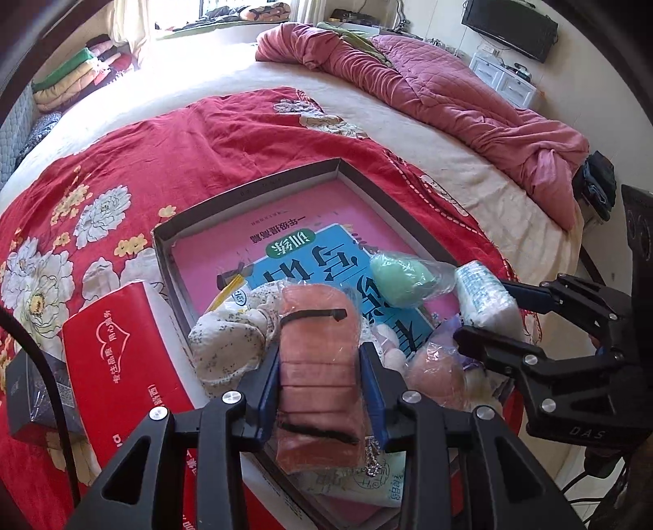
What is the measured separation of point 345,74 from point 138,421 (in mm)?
874

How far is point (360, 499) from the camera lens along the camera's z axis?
11.2 centimetres

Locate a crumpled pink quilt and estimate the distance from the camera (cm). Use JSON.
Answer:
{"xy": [449, 90], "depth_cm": 43.9}

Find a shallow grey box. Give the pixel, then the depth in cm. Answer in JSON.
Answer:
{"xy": [245, 196], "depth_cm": 23.7}

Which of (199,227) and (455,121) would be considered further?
(455,121)

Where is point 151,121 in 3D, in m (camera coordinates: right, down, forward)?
(-0.358, -0.341, 0.341)

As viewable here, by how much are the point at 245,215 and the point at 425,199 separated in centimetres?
22.3

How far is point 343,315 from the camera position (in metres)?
0.117

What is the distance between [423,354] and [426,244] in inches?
5.47

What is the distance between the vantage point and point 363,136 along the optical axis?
0.376 m

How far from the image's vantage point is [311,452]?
0.090 meters

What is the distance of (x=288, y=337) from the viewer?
0.106 meters

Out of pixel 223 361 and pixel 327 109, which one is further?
pixel 327 109

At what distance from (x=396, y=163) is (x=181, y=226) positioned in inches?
11.26

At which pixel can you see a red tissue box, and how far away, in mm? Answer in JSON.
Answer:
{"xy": [123, 347], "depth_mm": 92}

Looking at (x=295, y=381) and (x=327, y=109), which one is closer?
(x=295, y=381)

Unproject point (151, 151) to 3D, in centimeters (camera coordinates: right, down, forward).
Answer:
(-28.9, -22.5, 30.1)

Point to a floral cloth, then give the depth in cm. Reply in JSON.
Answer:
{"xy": [233, 334], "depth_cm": 10.8}

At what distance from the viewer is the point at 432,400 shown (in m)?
0.074

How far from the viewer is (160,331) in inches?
4.19

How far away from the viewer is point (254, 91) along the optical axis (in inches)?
17.10

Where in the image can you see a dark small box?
(37, 396)
